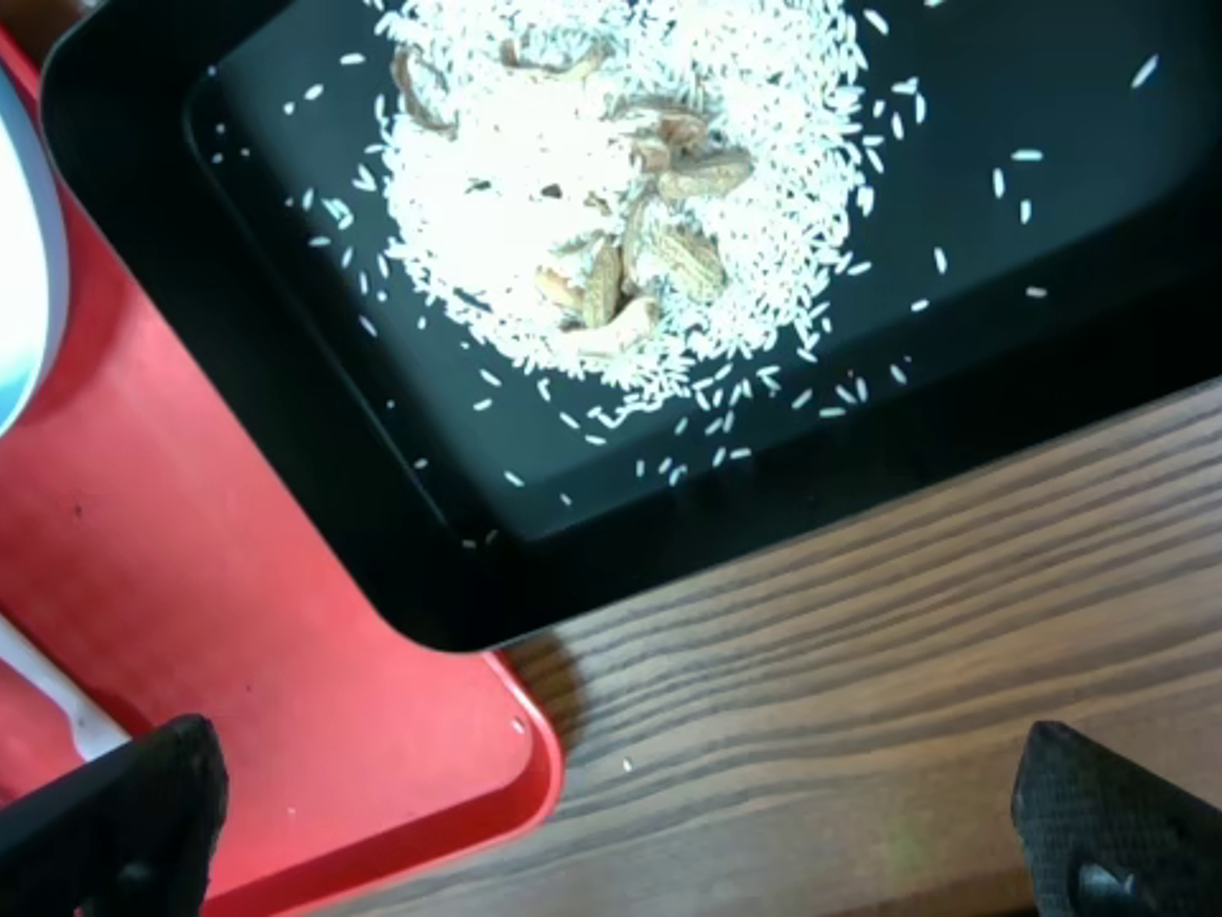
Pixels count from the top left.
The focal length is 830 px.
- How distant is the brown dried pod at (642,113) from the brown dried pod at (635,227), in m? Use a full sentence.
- The segment joining the brown dried pod at (635,227) and the brown dried pod at (642,113) has a length of 0.028m.
